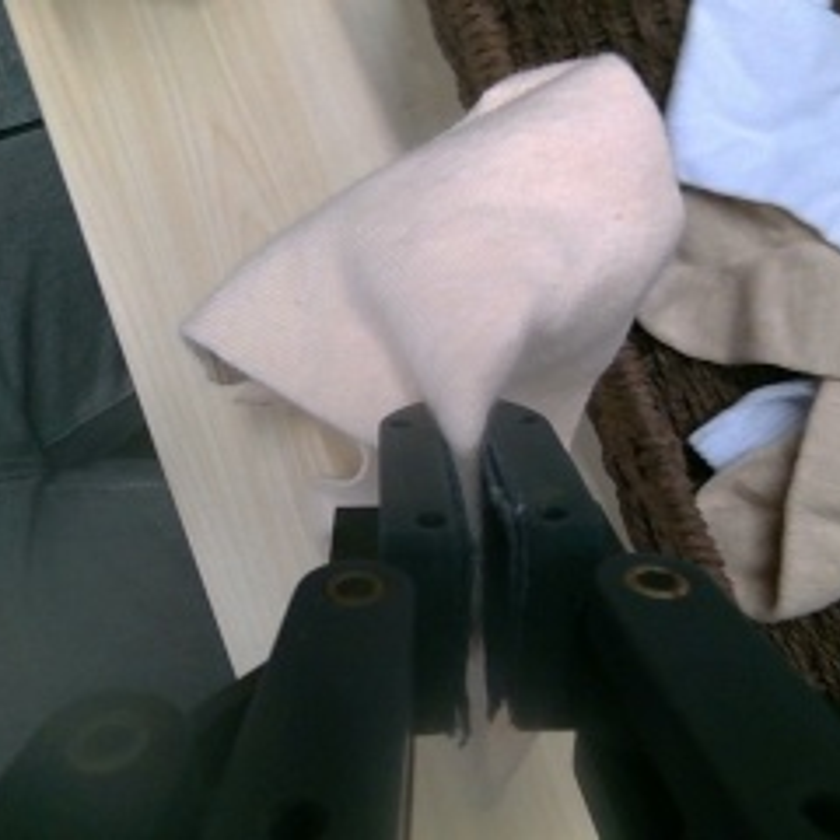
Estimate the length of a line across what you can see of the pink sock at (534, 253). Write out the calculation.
Actual size ~ 8.1 cm
Opposite edges: (319, 422), (667, 151)
Size in pixels = sqrt((667 - 319)**2 + (422 - 151)**2) = 441 px
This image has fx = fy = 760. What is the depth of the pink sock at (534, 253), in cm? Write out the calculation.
Depth = focal length * actual size / size in pixels = 760 * 8.1 / 441 = 14.0 cm
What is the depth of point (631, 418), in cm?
19.4
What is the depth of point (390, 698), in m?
0.058
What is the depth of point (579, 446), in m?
0.296
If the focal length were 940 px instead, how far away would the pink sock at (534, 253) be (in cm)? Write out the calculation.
Depth = focal length * actual size / size in pixels = 940 * 8.1 / 441 = 17.3 cm
